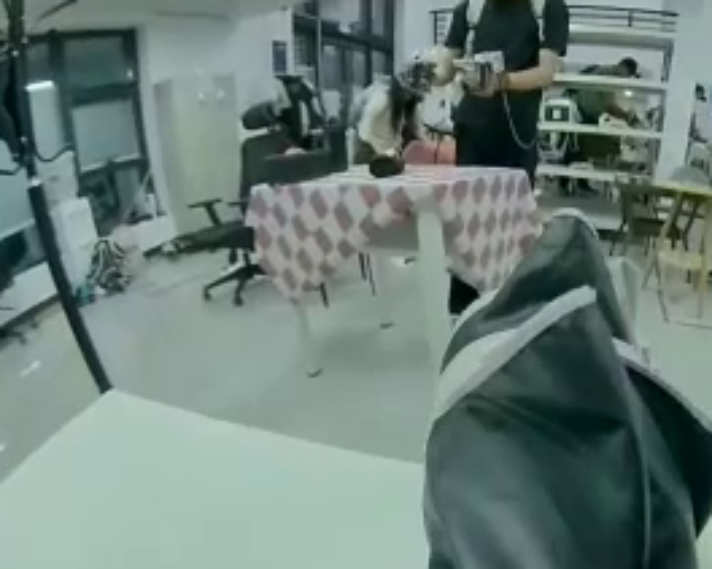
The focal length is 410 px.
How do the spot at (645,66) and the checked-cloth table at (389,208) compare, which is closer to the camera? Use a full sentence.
Between the checked-cloth table at (389,208) and the spot at (645,66), the nearer to the camera turns out to be the checked-cloth table at (389,208).

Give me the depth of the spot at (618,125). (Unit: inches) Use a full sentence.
From the lens, the spot at (618,125) is about 125.2 inches away.

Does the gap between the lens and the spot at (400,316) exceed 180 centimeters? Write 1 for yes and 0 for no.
1

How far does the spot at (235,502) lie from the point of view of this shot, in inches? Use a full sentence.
The z-distance from the camera to the spot at (235,502) is 8.5 inches.

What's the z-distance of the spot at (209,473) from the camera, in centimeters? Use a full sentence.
The distance from the camera to the spot at (209,473) is 24.1 centimeters.

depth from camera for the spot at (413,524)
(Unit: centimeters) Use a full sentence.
The camera sees the spot at (413,524) at a depth of 16.9 centimeters.

